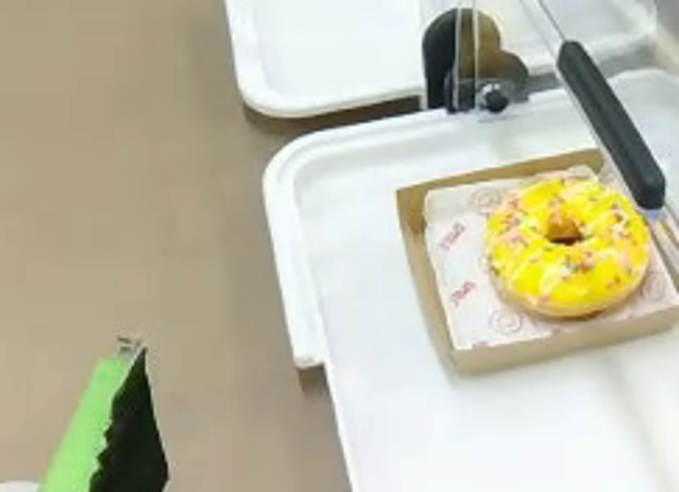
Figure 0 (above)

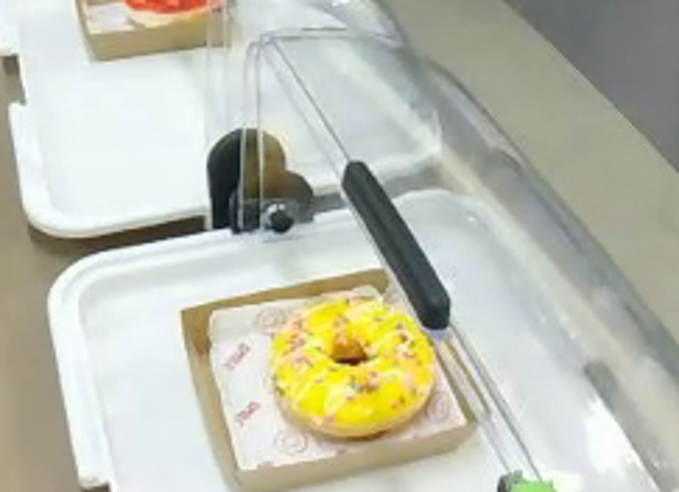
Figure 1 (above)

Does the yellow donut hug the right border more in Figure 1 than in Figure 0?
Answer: no
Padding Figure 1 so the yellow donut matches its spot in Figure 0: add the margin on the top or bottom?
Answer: bottom
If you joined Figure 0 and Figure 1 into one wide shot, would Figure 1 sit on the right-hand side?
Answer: yes
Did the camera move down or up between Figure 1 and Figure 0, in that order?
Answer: down
